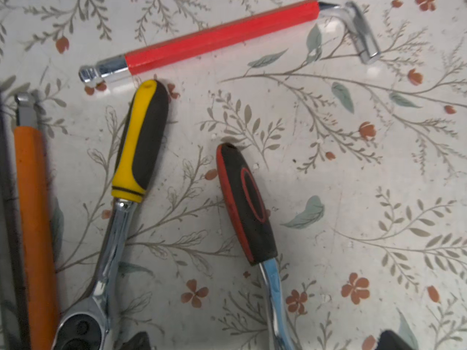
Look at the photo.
> What is the full left/right, up/down, forward/back move of the jaws toward the red-handled ratchet @ (249, 208)? Roughly is fine.
1 cm to the left, then 3 cm up, then 5 cm forward
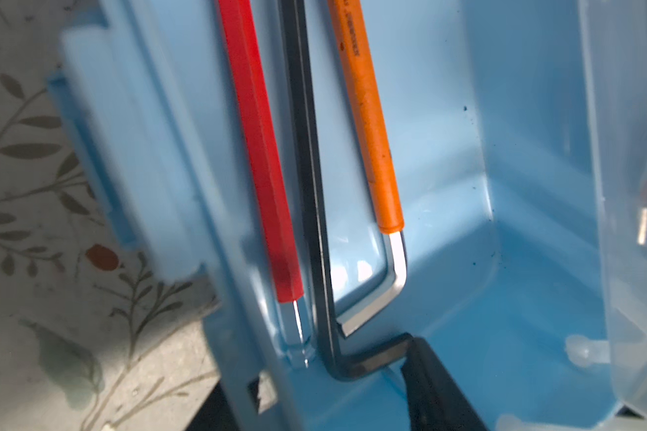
> What is the full left/right, up/down, forward/back move of the jaws toward the orange-sleeved key @ (351, 51)? Roughly is fine.
1 cm to the right, then 7 cm up, then 6 cm forward
